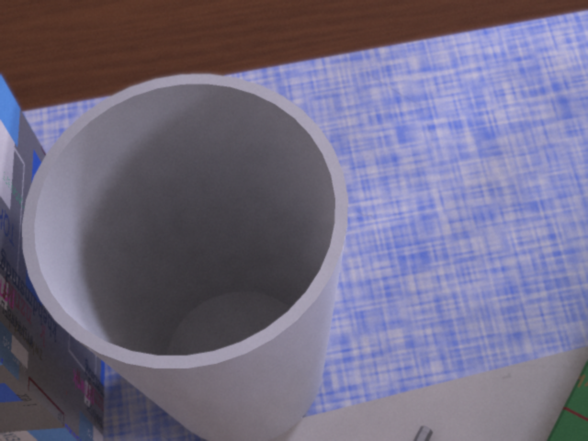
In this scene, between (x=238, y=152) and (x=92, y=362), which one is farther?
(x=92, y=362)

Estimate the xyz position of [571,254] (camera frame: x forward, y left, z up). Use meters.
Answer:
(0.365, -0.093, -0.012)

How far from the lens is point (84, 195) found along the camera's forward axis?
28.1 centimetres

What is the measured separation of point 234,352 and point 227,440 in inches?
4.02

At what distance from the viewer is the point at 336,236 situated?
0.819 ft

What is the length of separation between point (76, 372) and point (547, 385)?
14.7 cm

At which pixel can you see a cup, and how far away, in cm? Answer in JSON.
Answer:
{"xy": [195, 248], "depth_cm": 33.5}

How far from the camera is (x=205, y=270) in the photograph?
1.139 feet

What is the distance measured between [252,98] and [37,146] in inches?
2.70

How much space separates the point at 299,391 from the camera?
308 millimetres

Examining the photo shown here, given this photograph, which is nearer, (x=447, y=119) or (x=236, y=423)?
(x=236, y=423)

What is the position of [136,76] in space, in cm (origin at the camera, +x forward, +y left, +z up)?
(131.1, 19.0, 17.4)

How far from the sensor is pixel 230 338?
35.5 cm

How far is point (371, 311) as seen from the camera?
36.2 cm

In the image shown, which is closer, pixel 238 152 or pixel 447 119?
pixel 238 152

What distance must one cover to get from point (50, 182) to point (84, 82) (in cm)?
107.8

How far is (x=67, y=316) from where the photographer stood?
0.807ft

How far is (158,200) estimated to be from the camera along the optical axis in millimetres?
308
